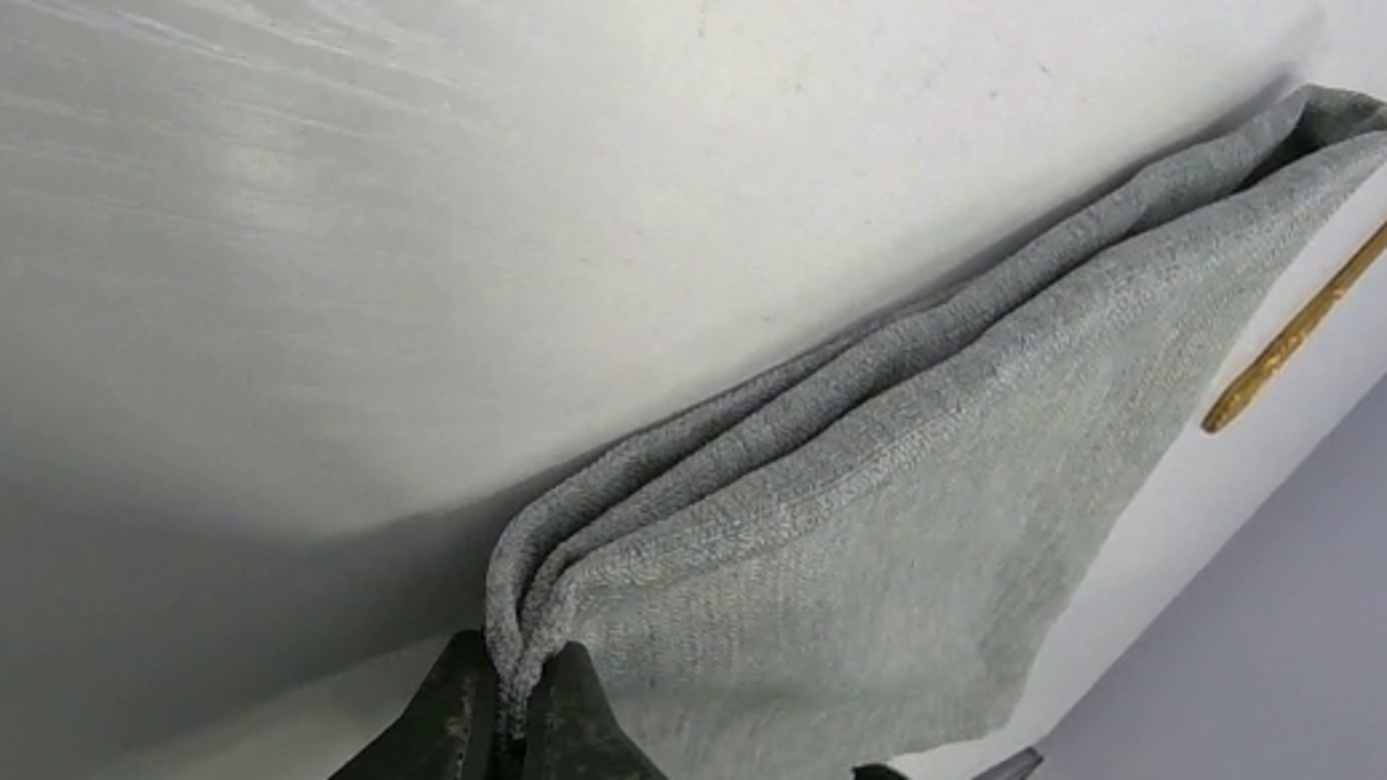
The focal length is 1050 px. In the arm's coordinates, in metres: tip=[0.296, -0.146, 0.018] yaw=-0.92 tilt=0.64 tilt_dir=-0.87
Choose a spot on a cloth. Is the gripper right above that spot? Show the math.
Cloth: at (813, 578)
Going straight down, the gripper lands at: (477, 604)
Gap right in the picture ≈ 0.066 m
Gap up in the picture ≈ -0.030 m (measured in the arm's xy plane; from this camera angle, the point appears above the landing spot)
Picture right, in the arm's axes = (cos(yaw), sin(yaw)) = (cos(-0.92), sin(-0.92)) = (0.606, -0.796)
Picture up, in the arm's axes = (-sin(yaw), cos(yaw)) = (0.796, 0.606)
Move = gap right * picture right + gap up * picture up = 0.066 * (0.606, -0.796) + (-0.030) * (0.796, 0.606) = (0.016, -0.071) m
New position = tip + move = (0.296, -0.146) + (0.016, -0.071) = (0.312, -0.217) m
Distance to move = sqrt(0.016^2 + (-0.071)^2) = 0.073 m
Lined up (within 0.02 m)? 0.073 >= 0.02, so no
